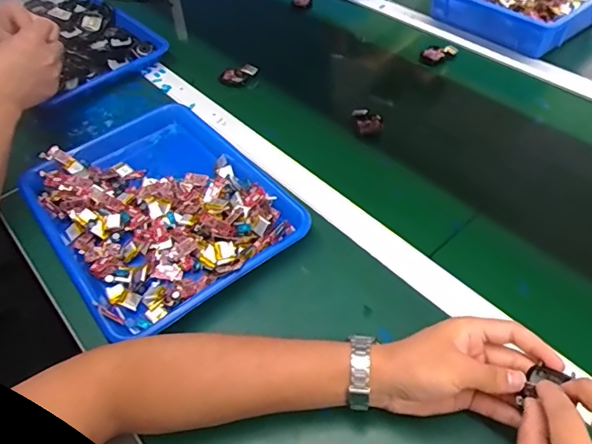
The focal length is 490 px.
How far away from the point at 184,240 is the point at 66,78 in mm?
424

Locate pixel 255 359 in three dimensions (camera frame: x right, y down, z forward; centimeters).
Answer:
(-3.3, 11.3, 40.2)

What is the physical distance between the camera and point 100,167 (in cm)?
65.9

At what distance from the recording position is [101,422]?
386mm

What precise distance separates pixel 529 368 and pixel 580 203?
0.539m

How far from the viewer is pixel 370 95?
1.341 meters

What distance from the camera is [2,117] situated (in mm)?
535

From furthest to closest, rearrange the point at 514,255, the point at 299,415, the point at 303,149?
the point at 303,149 > the point at 514,255 > the point at 299,415

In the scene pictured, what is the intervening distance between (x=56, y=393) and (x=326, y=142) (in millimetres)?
423

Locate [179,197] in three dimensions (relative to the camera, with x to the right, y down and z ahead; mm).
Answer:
(-138, -29, 580)

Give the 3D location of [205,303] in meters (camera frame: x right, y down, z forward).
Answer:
(-0.091, 0.082, 0.493)

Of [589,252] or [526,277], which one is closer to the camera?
[526,277]

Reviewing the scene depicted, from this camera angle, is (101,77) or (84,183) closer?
(84,183)

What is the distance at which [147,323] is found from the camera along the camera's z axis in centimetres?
50.1

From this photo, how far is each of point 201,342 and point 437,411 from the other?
0.205 meters

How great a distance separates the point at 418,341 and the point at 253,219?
0.768 feet

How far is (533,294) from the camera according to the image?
0.552m

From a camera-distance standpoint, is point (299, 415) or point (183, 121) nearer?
point (299, 415)

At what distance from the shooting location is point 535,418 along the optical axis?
0.344 m

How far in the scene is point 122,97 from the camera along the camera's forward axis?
0.786m

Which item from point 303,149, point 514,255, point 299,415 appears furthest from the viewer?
point 303,149

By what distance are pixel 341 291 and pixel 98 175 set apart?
35.3 centimetres

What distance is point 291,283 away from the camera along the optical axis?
0.522 metres
